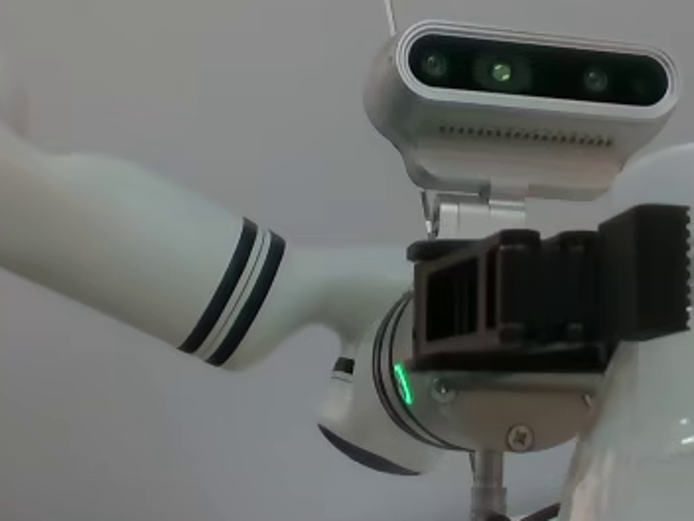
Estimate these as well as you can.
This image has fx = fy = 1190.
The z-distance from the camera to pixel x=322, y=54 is 31.5 inches.
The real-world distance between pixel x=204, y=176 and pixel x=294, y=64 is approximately 3.8 inches.
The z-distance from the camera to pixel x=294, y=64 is 31.5 inches.
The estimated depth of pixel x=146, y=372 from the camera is 32.4 inches.
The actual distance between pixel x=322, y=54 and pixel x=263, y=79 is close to 1.7 inches.
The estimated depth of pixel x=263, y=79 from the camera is 31.6 inches.
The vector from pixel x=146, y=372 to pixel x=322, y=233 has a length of 5.9 inches.
